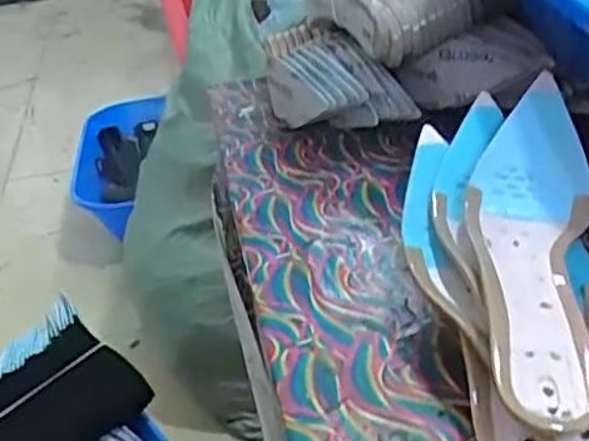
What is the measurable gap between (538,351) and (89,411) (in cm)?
87.8

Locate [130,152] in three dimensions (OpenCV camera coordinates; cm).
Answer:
(-49.5, -20.7, 229.0)

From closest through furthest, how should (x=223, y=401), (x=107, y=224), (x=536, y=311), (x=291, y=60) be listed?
(x=536, y=311)
(x=291, y=60)
(x=223, y=401)
(x=107, y=224)

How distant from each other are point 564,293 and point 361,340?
5.17 inches

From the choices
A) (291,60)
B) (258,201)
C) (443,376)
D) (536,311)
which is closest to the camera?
(536,311)

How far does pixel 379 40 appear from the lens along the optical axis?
686 mm

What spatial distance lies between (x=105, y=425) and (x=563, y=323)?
2.839 feet

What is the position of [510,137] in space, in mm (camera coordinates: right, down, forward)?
(146, -57, 519)

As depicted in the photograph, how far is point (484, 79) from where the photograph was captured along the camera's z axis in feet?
2.437

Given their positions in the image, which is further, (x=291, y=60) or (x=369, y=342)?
(x=291, y=60)

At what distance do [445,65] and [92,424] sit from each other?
2.420 feet

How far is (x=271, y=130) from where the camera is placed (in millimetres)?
793

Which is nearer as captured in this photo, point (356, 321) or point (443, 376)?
point (443, 376)

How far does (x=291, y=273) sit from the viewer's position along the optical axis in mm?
566

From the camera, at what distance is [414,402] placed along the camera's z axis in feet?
1.476

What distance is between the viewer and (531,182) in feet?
1.668

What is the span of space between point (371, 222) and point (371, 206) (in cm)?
2.3

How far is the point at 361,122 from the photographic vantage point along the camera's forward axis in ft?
2.478

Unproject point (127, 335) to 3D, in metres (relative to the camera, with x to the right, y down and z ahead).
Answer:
(-0.356, 0.244, 1.615)

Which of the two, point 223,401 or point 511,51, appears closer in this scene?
point 511,51

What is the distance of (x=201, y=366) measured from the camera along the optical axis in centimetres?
132.4

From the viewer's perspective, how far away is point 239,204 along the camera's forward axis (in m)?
0.661

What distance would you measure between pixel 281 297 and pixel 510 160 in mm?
182
